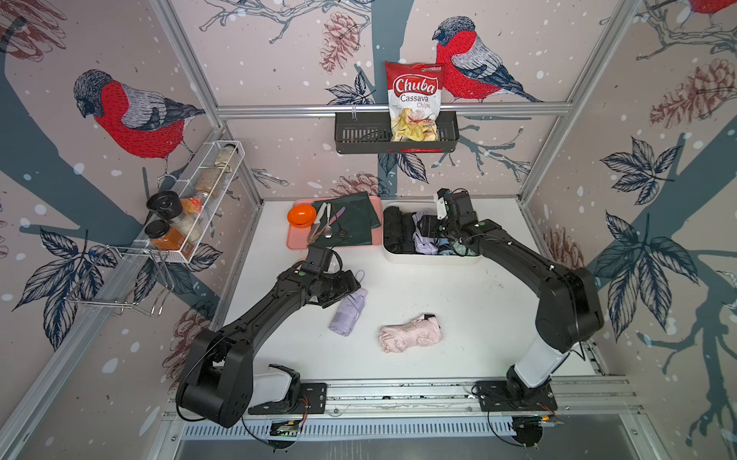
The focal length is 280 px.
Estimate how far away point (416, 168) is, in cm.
119.5
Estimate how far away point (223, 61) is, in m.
0.842
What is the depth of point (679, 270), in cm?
63.3
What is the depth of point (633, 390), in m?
0.763
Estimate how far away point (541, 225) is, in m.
1.172
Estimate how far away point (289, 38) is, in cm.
81.0
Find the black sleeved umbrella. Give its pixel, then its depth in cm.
(392, 215), 104.0 cm
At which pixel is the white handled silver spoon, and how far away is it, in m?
(328, 231), 1.118 m
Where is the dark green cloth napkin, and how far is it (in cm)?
(346, 221), 114.7 cm
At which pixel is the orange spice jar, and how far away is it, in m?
(161, 236), 0.604 m
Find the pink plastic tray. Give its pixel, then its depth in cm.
(306, 201), 122.1 cm
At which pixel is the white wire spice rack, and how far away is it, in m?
(181, 229), 0.670 m
